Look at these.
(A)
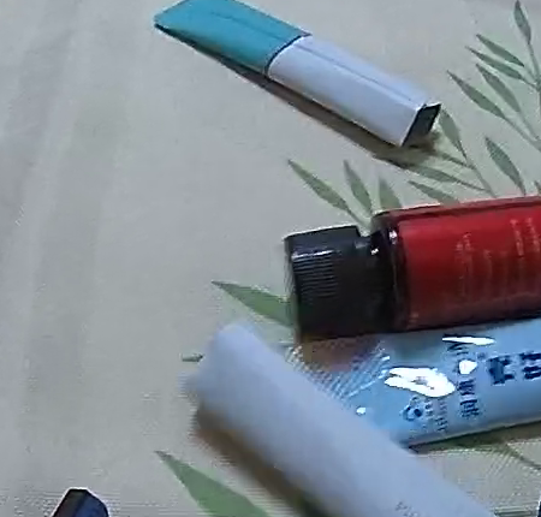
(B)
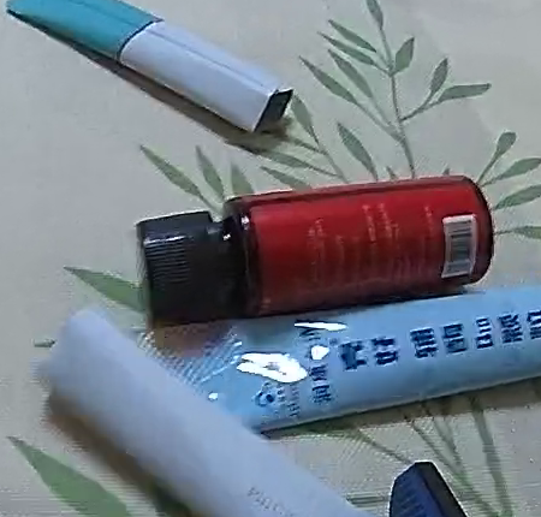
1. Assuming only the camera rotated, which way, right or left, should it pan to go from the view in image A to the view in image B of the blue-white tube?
right
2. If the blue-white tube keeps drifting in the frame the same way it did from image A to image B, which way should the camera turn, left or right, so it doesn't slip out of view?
left
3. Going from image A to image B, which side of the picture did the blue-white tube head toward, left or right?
left
